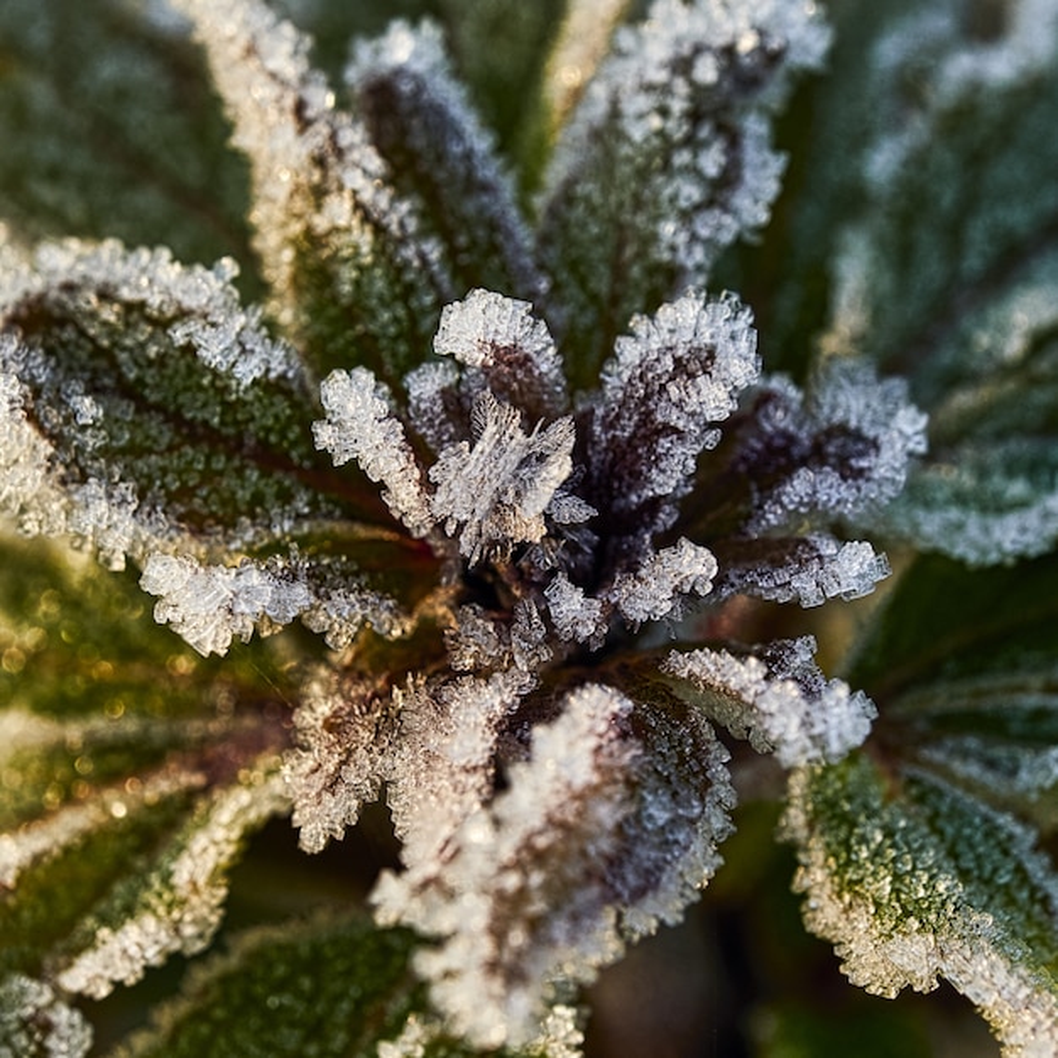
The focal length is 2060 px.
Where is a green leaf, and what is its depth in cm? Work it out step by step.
Pixel: (441, 159)
Opposite edges: (381, 41), (526, 298)
Size in the image = sqrt((526 - 381)**2 + (298 - 41)**2) = 295 px
Physical size ~ 1.4 cm
Depth = focal length * physical size / size in the image = 2060 * 1.4 / 295 = 9.8 cm
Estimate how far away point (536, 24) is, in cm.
12.5
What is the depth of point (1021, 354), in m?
0.116
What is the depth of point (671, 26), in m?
0.098
